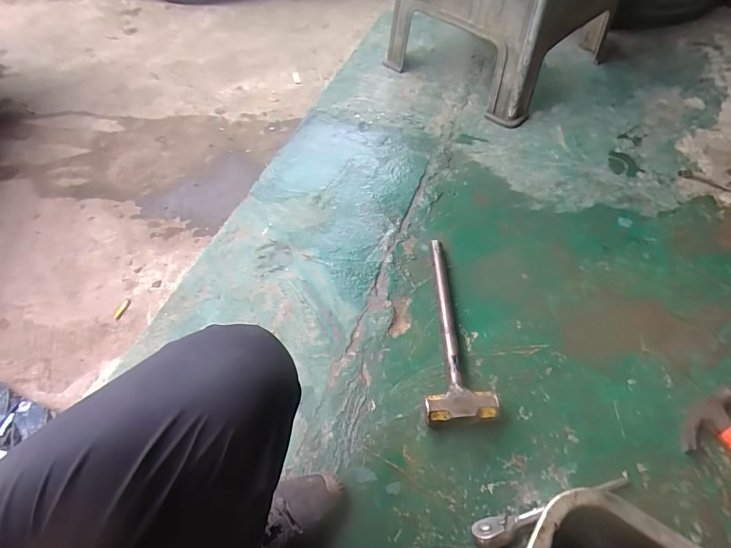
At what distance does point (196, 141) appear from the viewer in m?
1.19

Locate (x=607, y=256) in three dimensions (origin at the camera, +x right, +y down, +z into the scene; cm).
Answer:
(47.4, -3.5, 83.3)

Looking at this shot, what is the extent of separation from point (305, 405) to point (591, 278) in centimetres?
57.6

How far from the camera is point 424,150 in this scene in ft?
3.35

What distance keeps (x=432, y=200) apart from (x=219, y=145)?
630 mm

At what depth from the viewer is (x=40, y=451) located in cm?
29.6

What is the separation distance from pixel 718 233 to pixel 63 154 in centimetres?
162.6

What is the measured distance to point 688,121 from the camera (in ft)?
3.43

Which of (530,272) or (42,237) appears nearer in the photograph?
(530,272)

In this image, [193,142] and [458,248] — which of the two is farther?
[193,142]

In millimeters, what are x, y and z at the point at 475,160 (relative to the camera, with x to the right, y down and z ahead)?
(260, -269, 1006)

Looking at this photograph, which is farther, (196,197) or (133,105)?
(133,105)

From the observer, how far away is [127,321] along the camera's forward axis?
91.3 cm

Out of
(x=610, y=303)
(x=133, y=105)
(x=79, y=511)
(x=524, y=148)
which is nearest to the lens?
(x=79, y=511)

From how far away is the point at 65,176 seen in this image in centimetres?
117.9

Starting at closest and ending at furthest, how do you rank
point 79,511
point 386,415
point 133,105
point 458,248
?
point 79,511
point 386,415
point 458,248
point 133,105

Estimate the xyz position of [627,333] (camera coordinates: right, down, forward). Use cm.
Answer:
(45.5, 10.3, 73.7)

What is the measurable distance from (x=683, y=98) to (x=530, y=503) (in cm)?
109.8

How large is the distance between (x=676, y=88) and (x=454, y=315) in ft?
3.05

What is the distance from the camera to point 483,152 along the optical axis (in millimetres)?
1023

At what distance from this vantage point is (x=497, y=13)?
0.98 metres

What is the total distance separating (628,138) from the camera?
1.02m

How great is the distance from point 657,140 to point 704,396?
0.64 m
